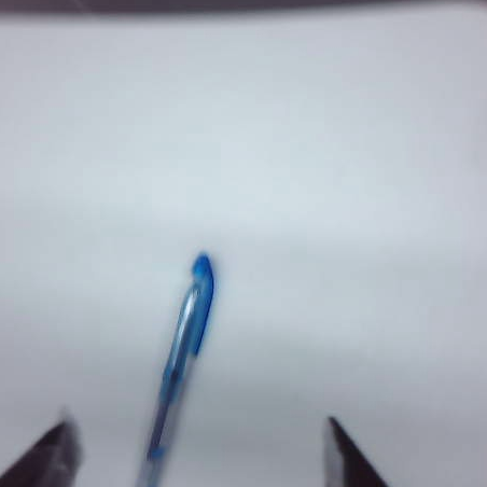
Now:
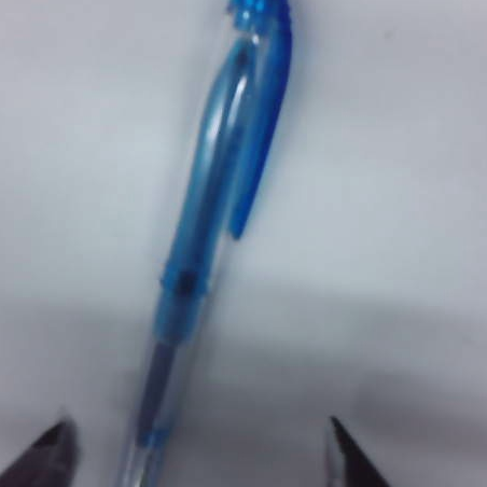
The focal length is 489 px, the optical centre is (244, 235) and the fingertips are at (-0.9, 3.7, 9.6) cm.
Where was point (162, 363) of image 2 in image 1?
[163, 412]
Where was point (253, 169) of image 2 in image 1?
[203, 325]
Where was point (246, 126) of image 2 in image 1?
[197, 312]
